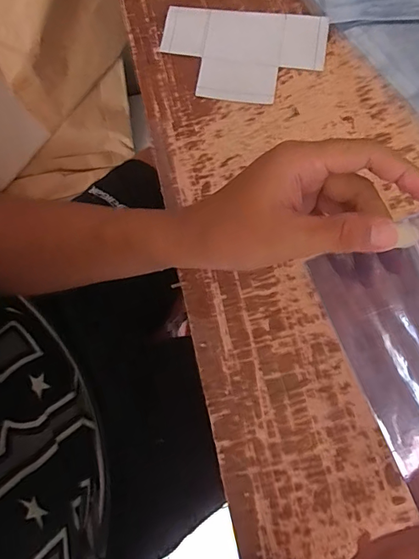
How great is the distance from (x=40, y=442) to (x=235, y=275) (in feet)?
0.71

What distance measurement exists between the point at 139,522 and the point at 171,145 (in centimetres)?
39.0

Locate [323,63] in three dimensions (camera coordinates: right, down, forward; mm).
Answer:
(116, -222, 399)

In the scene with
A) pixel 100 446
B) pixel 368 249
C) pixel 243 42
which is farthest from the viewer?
pixel 100 446

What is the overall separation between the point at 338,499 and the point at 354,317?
0.14 m

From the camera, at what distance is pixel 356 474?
0.36m

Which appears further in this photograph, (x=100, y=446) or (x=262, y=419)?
(x=100, y=446)

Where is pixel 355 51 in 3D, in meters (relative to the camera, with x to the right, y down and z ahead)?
(0.150, -0.235, 0.399)

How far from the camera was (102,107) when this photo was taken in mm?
1147

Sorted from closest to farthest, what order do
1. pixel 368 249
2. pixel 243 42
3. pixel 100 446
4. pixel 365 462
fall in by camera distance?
1. pixel 368 249
2. pixel 365 462
3. pixel 243 42
4. pixel 100 446

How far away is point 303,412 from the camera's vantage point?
373 mm

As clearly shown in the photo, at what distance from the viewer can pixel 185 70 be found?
409mm

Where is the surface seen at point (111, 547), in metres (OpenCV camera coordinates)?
(-0.096, 0.255, 0.496)

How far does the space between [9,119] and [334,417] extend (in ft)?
3.19

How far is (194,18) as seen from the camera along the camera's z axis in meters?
0.41

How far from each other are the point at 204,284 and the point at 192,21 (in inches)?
10.89

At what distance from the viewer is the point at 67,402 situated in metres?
0.45

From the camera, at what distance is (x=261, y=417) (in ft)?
1.23

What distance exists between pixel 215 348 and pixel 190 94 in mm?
242

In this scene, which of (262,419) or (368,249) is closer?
(368,249)

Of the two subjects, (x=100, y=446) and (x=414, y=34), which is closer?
(x=414, y=34)

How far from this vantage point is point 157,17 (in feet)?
1.37

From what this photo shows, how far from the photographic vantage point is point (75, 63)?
3.185 feet
